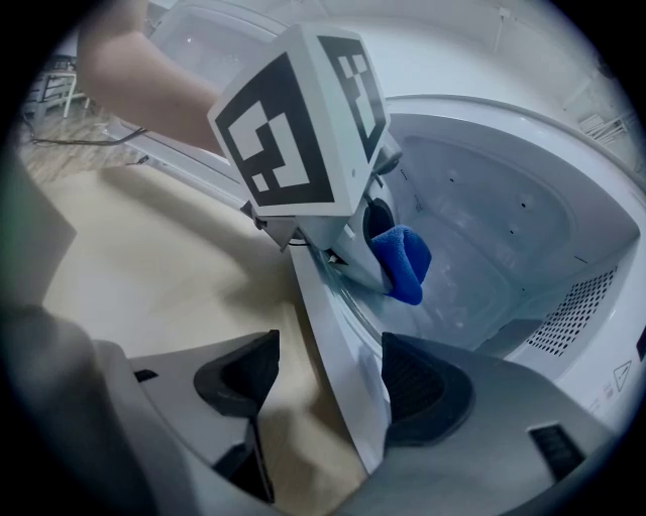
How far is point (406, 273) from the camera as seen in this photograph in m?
0.134

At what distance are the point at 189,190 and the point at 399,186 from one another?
0.371m

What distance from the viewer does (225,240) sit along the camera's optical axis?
165mm

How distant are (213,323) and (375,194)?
180 mm

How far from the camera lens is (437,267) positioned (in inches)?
11.37

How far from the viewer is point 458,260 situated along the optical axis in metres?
0.256

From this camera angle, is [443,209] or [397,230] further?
[443,209]

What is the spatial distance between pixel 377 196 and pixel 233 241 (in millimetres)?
170

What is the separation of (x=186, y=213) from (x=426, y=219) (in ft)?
1.496

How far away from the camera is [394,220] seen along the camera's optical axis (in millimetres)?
148

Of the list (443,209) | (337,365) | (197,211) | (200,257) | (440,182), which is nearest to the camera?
(337,365)

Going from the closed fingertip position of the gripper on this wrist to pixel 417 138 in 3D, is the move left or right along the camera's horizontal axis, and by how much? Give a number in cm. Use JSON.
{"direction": "right", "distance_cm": 14.0}

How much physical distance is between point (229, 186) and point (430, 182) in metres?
0.343

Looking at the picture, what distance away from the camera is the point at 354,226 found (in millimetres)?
118

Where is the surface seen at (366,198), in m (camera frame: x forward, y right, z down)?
(0.126, 0.038, -0.053)

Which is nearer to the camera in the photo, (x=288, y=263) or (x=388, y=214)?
(x=388, y=214)

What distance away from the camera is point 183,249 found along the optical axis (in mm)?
119

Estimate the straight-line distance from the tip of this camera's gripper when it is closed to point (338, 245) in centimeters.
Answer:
6.5

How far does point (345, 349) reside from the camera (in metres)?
0.096

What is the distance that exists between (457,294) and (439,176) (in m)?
0.227

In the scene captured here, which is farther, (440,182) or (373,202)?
(440,182)

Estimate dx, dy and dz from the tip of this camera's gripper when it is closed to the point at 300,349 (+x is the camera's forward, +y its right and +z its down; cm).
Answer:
(2.2, -1.5, 3.2)

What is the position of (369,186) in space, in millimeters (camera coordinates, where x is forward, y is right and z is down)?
(129, 42, -65)

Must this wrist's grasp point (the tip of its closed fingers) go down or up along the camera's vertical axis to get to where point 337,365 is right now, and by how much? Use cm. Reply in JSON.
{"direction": "down", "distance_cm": 2.4}

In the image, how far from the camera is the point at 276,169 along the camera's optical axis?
7.3cm

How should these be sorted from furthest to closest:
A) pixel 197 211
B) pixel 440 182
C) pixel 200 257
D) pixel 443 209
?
1. pixel 443 209
2. pixel 440 182
3. pixel 197 211
4. pixel 200 257

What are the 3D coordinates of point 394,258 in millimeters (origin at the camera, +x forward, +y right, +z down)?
(133, 65, 1)
